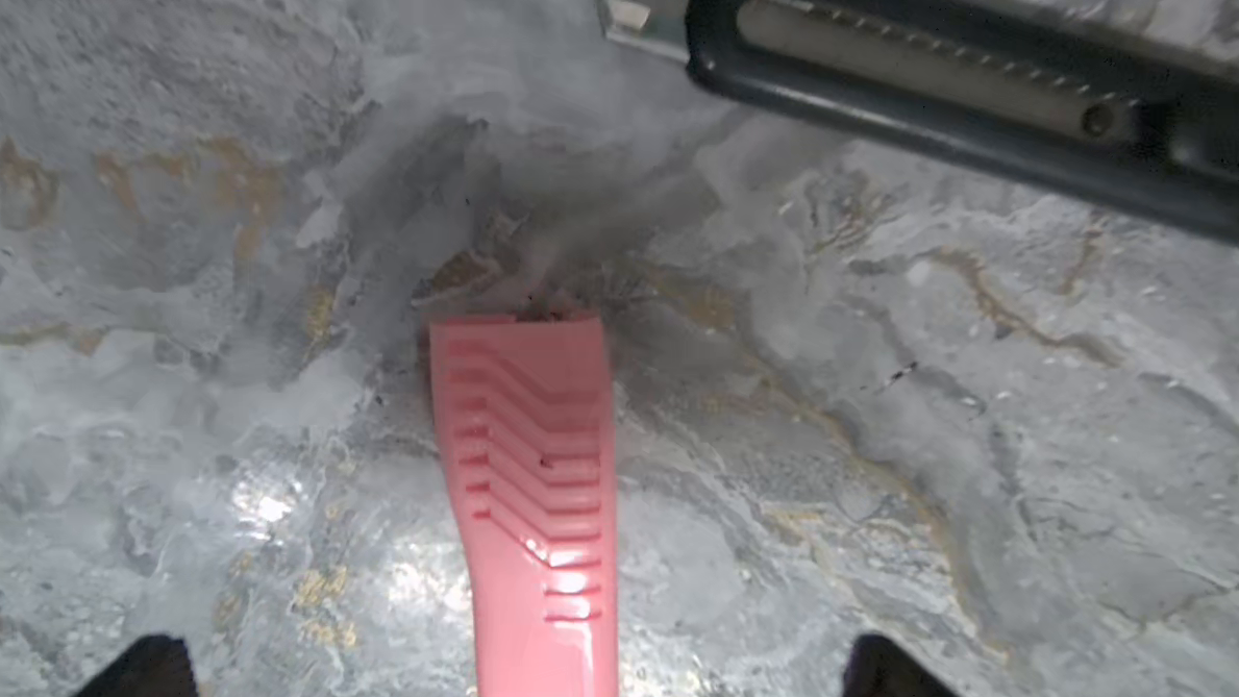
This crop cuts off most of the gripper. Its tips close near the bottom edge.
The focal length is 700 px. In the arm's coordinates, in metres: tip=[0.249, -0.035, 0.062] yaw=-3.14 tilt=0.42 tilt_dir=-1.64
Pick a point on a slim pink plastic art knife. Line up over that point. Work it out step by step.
Slim pink plastic art knife: pixel (522, 375)
Going straight down, the gripper lands at: (515, 564)
Error right in the image ≈ 0.002 m
Error up in the image ≈ 0.034 m
Image right, in the arm's axes = (cos(yaw), sin(yaw)) = (cos(-3.14), sin(-3.14)) = (-1.000, -0.002)
Image up, in the arm's axes = (-sin(yaw), cos(yaw)) = (0.002, -1.000)
Move = error right × image right + error up × image up = 0.002 × (-1.000, -0.002) + 0.034 × (0.002, -1.000) = (-0.002, -0.034) m
Target = tip + move = (0.249, -0.035) + (-0.002, -0.034) = (0.247, -0.069) m
Distance to move = √((-0.002)² + (-0.034)²) = 0.034 m
Lined up already (within 0.02 m)? 0.034 ≥ 0.02, so no
